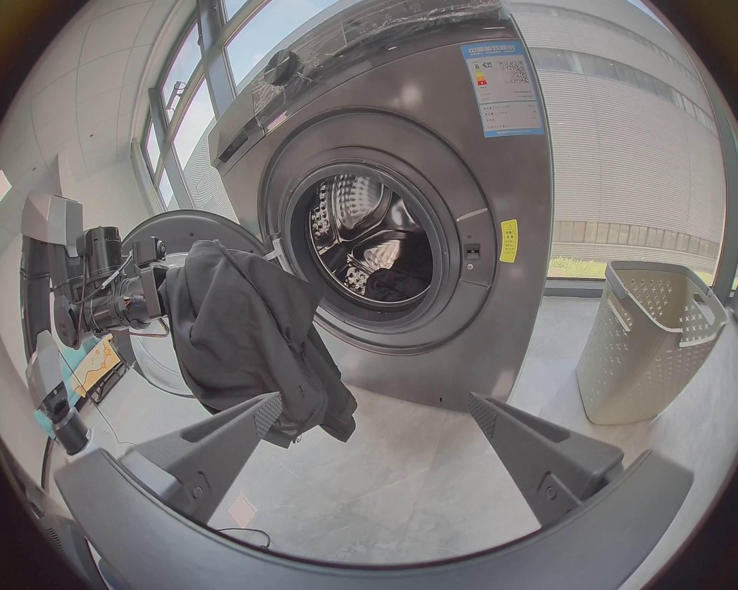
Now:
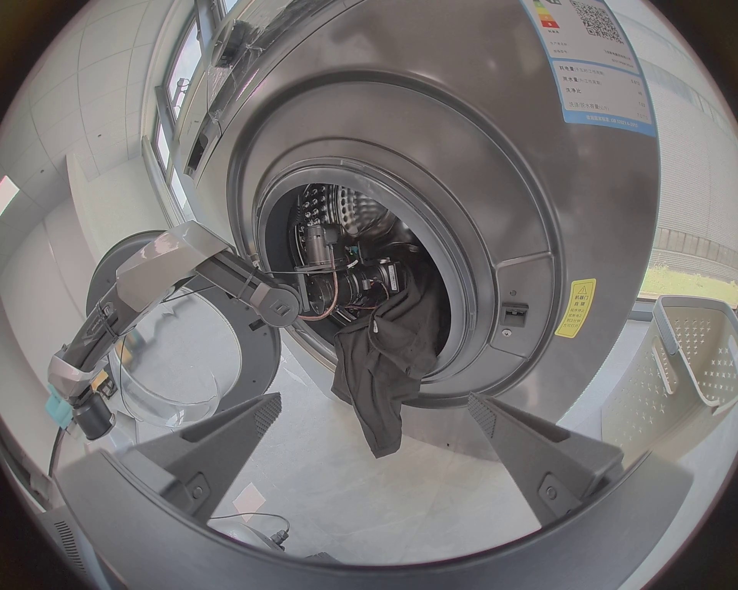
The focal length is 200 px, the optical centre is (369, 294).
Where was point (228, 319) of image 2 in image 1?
hidden
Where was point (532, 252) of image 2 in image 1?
[476, 208]
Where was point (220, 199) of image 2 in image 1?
[248, 187]
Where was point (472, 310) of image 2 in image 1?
[446, 252]
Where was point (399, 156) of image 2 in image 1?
[398, 158]
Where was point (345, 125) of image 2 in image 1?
[366, 139]
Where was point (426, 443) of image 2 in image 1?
[421, 406]
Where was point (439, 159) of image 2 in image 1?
[420, 160]
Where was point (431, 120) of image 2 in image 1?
[416, 139]
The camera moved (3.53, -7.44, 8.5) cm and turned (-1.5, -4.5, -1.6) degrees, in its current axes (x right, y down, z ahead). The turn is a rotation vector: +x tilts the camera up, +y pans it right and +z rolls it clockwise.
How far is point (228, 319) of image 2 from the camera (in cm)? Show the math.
Same point in image 1: hidden, so can't triangulate
Estimated depth: about 31.9 cm
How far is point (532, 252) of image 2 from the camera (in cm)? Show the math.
Same point in image 1: (476, 208)
Lens distortion: too large to triangulate
Estimated depth: about 10.8 cm
